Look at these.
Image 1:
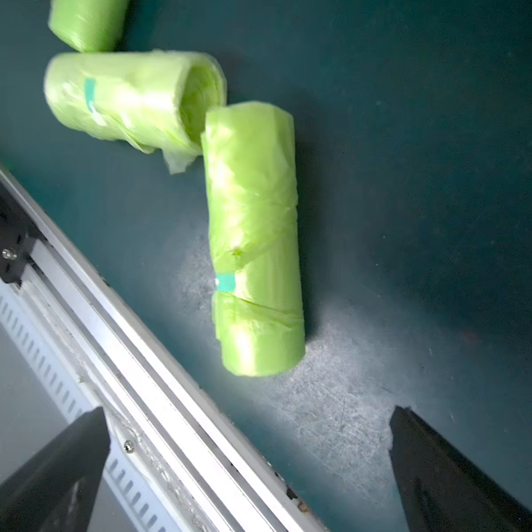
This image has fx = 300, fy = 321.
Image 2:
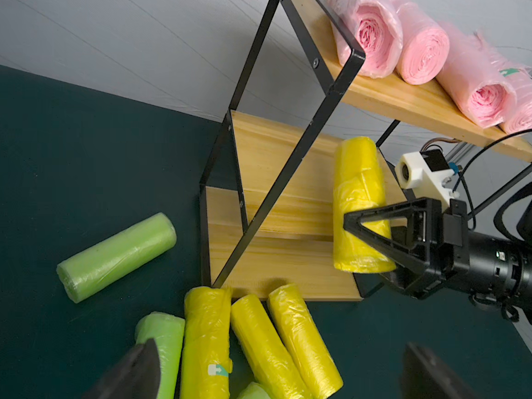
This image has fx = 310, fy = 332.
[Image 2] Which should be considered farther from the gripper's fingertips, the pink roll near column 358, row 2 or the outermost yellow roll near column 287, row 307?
The outermost yellow roll

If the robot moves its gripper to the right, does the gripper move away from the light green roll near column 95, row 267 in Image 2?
Yep

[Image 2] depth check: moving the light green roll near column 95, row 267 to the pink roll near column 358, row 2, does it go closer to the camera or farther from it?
Closer

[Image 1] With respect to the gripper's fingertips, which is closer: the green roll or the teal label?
The teal label

